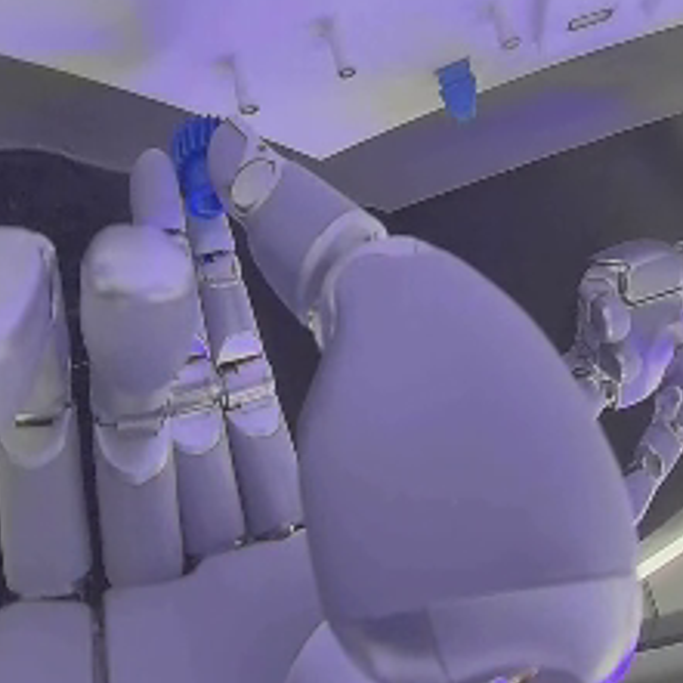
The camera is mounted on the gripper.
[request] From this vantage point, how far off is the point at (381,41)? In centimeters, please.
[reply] About 16.8 cm from the camera.
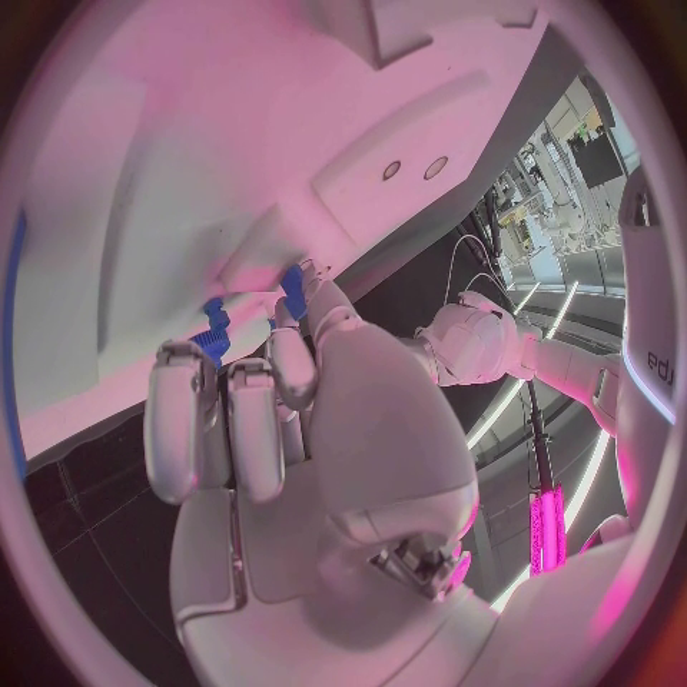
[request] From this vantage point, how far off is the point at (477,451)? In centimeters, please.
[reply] About 258.5 cm from the camera.
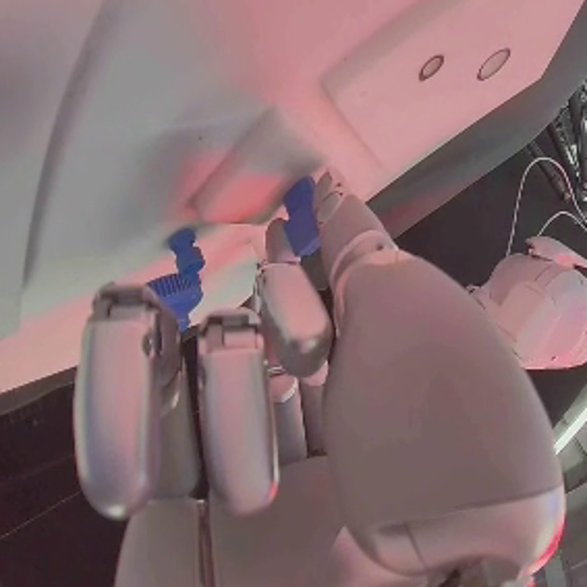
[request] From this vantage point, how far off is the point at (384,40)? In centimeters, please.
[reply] About 7.9 cm from the camera.
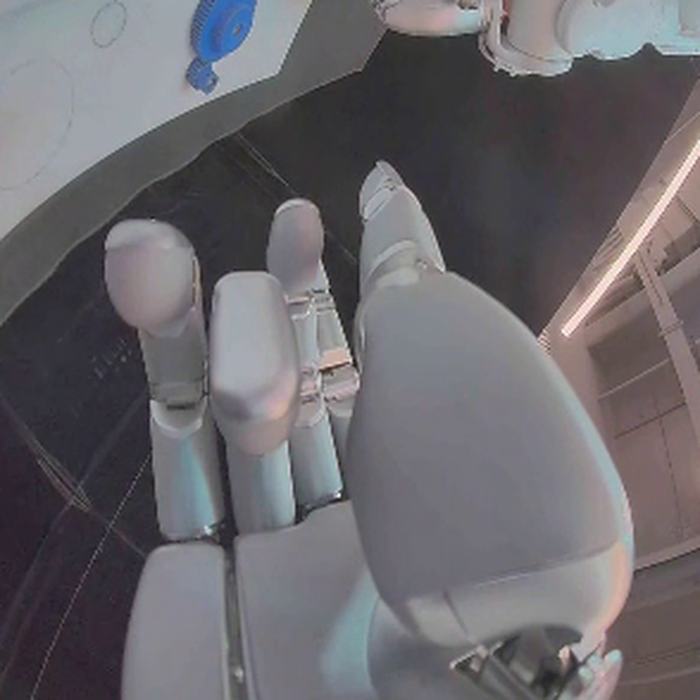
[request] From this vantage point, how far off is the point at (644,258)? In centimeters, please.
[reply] About 199.0 cm from the camera.
